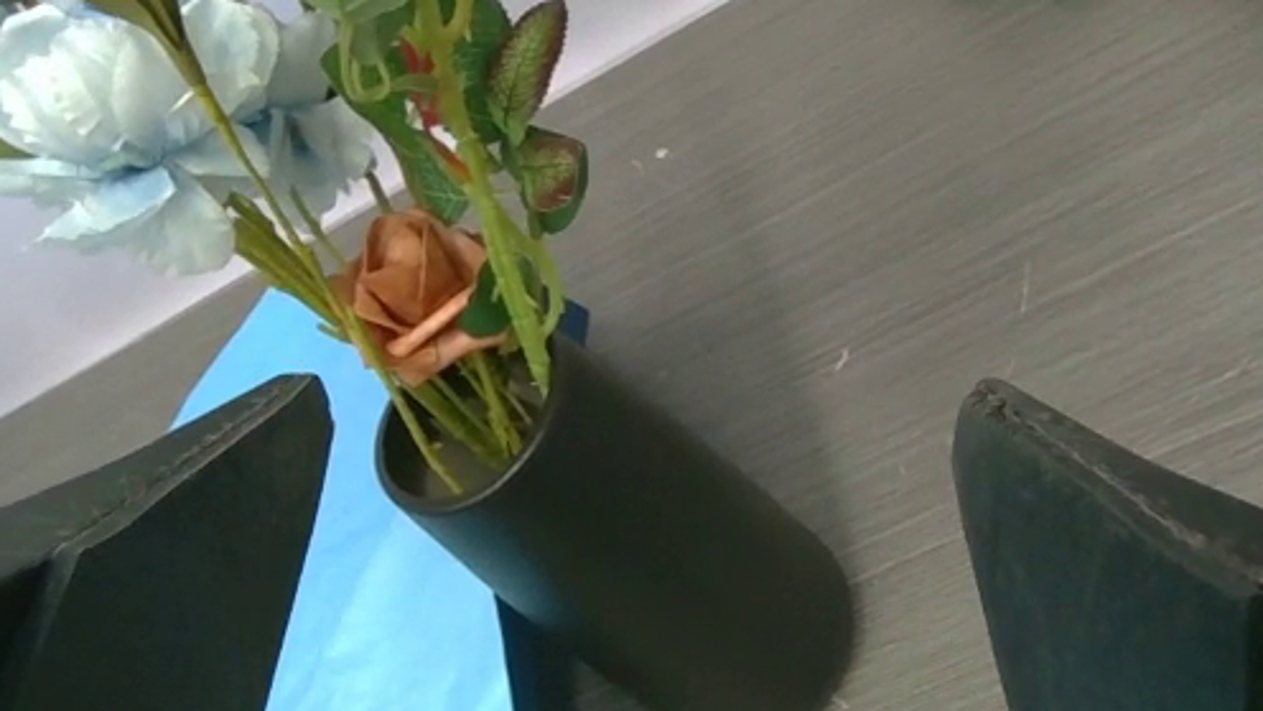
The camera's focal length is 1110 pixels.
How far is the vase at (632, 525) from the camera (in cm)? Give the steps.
Real size ≈ 8.1 cm
Endpoints: (548, 633), (699, 441)
Size in the image = √((699 - 548)² + (633 - 441)²) = 244 px
Distance = focal length · real size / size in the image = 1110 · 8.1 / 244 = 36.8 cm
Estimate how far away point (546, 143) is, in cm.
27.2
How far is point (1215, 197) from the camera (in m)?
0.49
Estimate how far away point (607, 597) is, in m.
0.35
